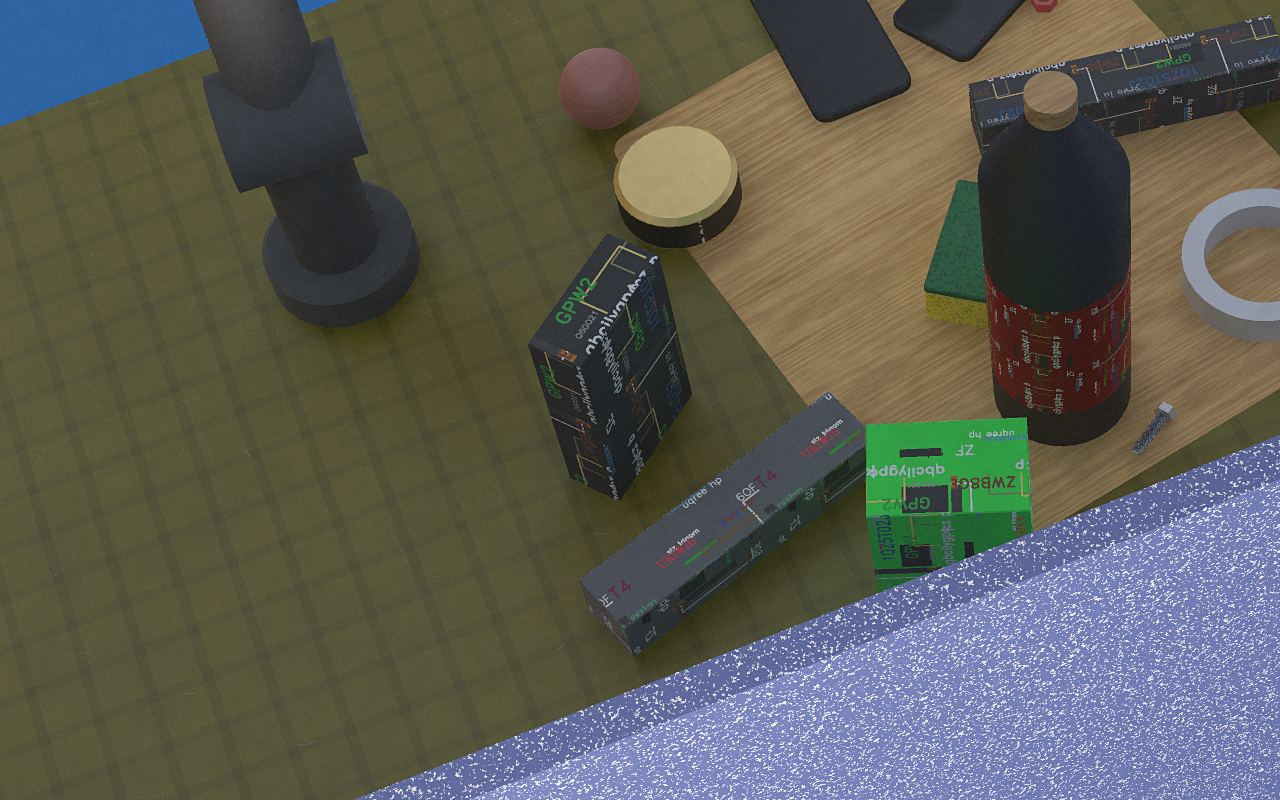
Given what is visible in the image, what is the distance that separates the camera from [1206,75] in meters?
1.966

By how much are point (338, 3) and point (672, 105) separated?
0.901 feet

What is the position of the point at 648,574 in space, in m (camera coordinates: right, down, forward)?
(0.005, 0.108, 1.831)

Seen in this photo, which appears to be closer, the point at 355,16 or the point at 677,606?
the point at 677,606

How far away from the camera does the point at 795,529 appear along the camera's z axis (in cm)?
187.2

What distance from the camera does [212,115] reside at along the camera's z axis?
6.082 feet

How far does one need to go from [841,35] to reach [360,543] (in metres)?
0.500

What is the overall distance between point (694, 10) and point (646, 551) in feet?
1.528

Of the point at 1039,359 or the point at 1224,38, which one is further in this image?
the point at 1224,38

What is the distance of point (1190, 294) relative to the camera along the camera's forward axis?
1.915m

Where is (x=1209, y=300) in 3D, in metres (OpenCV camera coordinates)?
(0.366, -0.064, 1.896)

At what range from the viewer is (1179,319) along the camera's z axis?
1920 mm

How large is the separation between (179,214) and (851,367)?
0.499m

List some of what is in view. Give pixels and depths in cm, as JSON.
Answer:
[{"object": "box", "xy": [728, 525], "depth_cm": 184.1}, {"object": "bolt", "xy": [1154, 427], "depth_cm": 187.0}]

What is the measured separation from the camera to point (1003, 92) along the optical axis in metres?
1.982

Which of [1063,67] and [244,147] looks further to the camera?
[1063,67]

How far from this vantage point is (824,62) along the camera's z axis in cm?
206.3

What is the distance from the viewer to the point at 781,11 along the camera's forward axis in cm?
209.3
